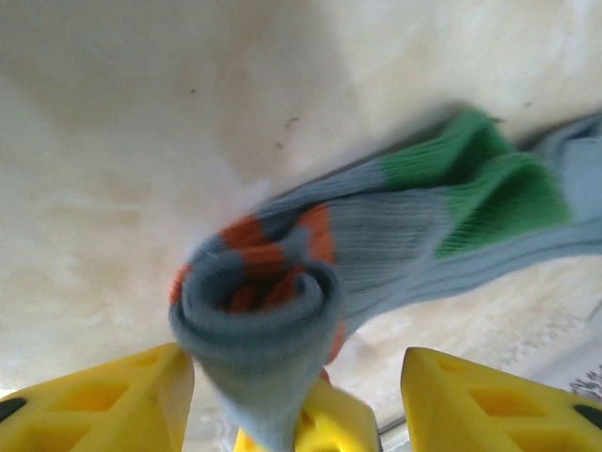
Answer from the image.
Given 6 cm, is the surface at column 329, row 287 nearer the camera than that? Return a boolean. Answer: false
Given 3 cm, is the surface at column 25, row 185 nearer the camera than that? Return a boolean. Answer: false
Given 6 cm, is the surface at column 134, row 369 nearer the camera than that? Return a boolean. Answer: false
